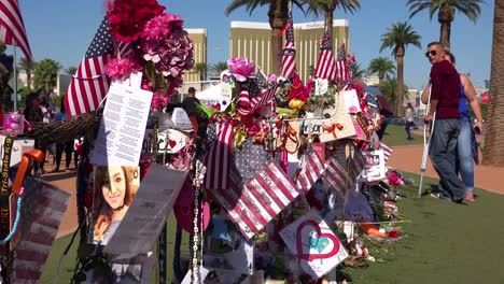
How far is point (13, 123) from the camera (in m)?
2.527
